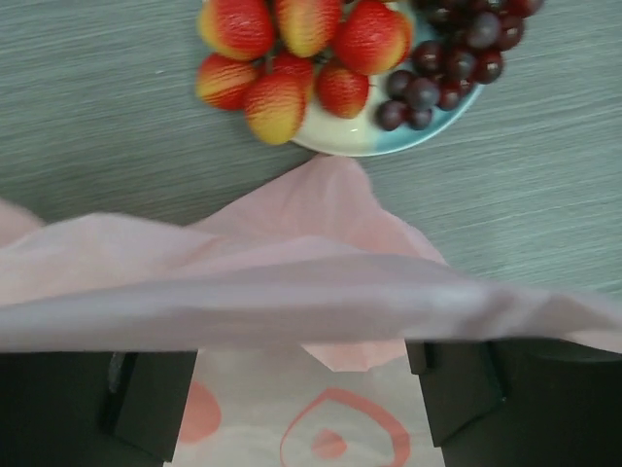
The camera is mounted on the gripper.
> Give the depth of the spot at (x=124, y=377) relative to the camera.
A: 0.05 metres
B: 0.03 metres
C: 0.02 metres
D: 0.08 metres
D
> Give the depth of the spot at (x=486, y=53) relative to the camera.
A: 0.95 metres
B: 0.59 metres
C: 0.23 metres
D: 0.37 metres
C
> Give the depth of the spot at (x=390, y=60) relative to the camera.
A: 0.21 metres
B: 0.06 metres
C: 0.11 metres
A
